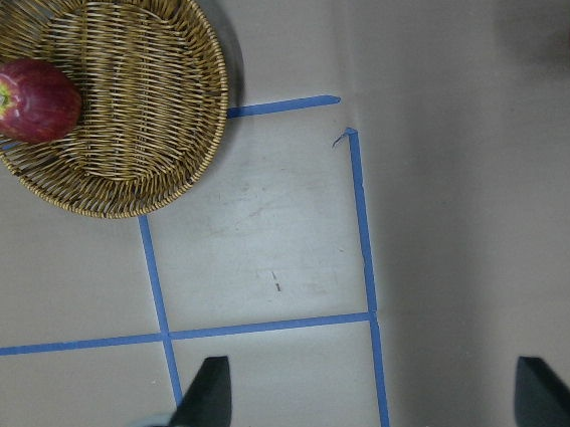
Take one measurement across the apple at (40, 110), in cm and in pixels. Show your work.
Real size ≈ 7.2 cm
Endpoints: (40, 60), (40, 142)
Size in the image = 142 - 60 = 82 px
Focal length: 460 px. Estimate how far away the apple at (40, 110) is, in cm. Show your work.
Depth = focal length × real size / size in the image = 460 × 7.2 / 82 = 40.4 cm
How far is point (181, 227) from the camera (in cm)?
49.5
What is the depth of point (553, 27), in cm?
44.5
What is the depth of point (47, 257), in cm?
50.8
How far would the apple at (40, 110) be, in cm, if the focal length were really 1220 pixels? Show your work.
Depth = focal length × real size / size in the image = 1220 × 7.2 / 82 = 107.1 cm
